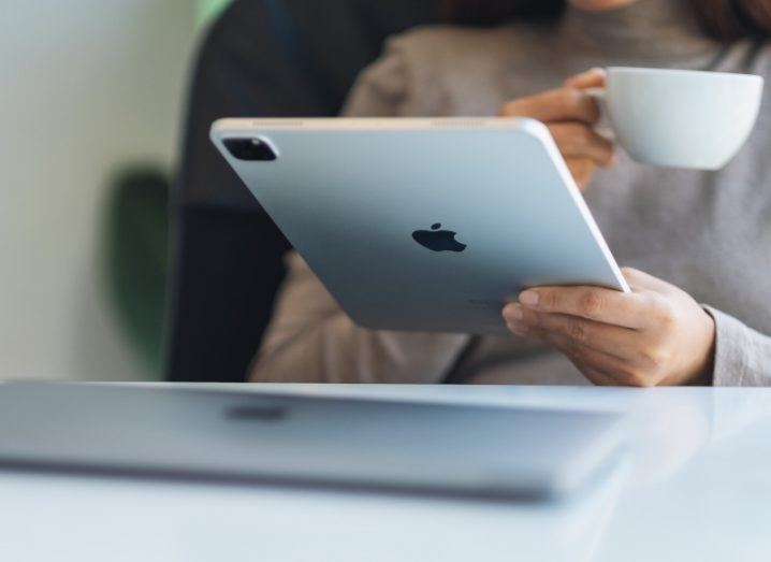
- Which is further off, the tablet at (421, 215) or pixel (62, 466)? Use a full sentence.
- Given the tablet at (421, 215) and pixel (62, 466), the farther one from the lens is the tablet at (421, 215).
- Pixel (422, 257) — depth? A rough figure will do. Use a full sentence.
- From the viewpoint of this photo, pixel (422, 257) is 40 inches away.
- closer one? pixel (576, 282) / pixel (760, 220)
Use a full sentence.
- When pixel (576, 282) and pixel (760, 220) are compared by distance to the camera, the closer is pixel (576, 282).
